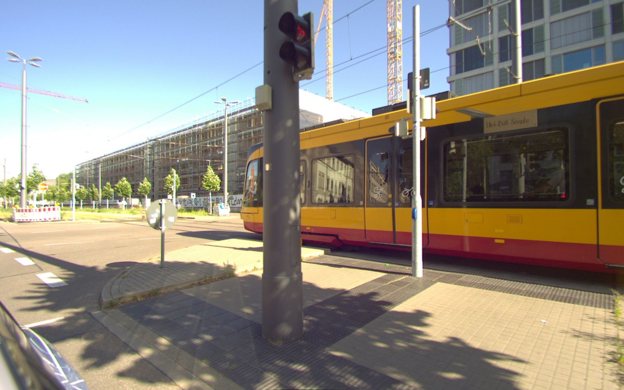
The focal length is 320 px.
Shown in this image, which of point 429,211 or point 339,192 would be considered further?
point 339,192

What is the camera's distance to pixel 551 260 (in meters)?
5.10

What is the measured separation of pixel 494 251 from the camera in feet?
18.6

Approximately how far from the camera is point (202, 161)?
78.9 meters

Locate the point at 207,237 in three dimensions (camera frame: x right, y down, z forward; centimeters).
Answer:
(-412, 175, 1340)

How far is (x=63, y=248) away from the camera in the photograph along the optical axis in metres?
10.7

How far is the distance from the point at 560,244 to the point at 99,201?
81582 millimetres

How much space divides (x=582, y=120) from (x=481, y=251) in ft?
8.16

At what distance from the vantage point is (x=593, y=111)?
188 inches

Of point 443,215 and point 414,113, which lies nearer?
point 414,113

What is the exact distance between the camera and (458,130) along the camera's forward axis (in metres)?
6.18

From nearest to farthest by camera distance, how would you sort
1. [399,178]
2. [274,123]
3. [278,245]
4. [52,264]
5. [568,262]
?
[274,123] < [568,262] < [399,178] < [52,264] < [278,245]

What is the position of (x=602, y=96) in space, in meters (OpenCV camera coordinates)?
(4.34, -1.40, 4.77)

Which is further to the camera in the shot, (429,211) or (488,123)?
(429,211)

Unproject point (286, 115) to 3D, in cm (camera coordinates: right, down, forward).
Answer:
(-21, -75, 322)

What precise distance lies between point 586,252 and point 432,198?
253cm

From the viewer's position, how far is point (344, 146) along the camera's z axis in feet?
26.6

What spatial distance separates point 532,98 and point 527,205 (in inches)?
68.0

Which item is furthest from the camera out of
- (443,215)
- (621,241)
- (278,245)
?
(278,245)

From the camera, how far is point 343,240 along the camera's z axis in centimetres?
811

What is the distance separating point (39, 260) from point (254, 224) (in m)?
5.73

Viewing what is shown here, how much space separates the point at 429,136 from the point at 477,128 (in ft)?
3.02

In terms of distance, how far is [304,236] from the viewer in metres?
9.48
